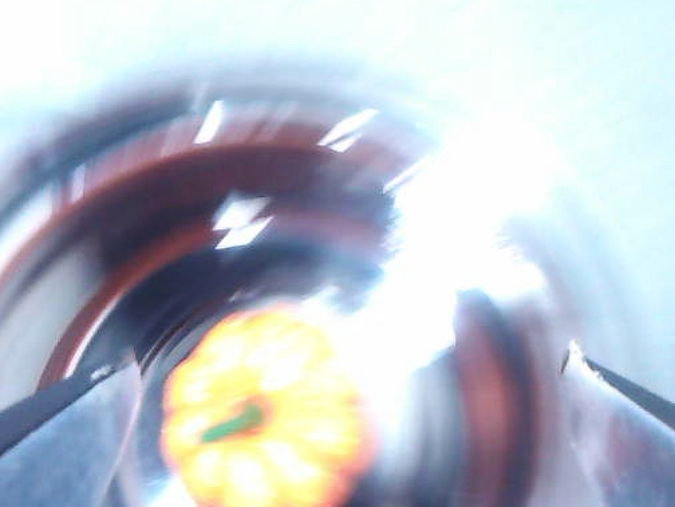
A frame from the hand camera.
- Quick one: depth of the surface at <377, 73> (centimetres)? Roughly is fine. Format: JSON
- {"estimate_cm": 43}
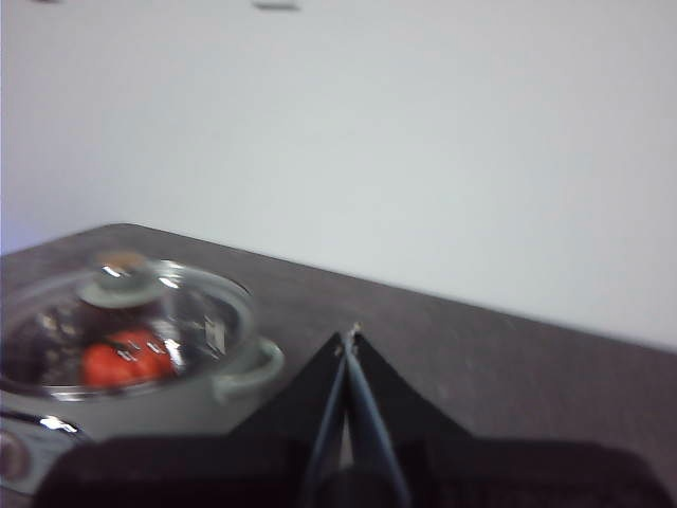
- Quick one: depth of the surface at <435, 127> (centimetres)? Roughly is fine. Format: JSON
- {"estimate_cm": 76}
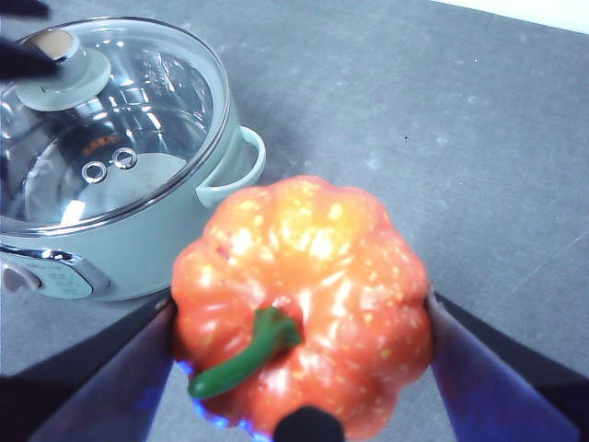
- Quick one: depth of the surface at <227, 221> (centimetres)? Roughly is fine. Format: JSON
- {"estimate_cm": 12}
